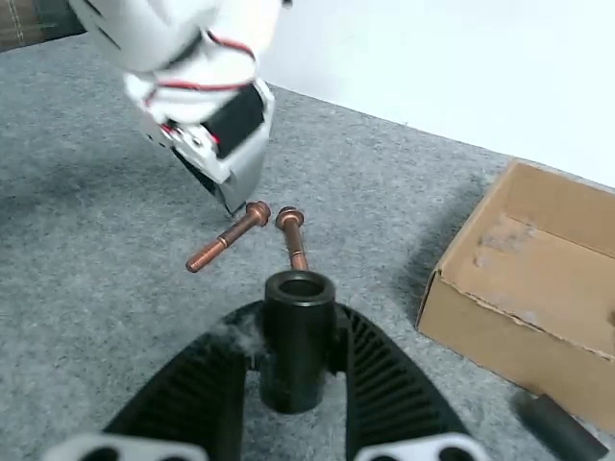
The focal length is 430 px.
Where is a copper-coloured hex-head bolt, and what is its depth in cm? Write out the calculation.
Pixel: (257, 215)
Edge pixels: (195, 272), (266, 204)
Span in pixels = √((266 − 195)² + (272 − 204)²) = 98 px
Actual span ≈ 7.4 cm
Distance = focal length × actual span / span in pixels = 430 × 7.4 / 98 = 32.5 cm
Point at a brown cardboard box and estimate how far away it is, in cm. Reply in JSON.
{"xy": [520, 298], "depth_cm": 28.6}
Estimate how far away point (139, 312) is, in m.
0.258
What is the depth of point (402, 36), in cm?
44.3
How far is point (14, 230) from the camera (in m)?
0.305
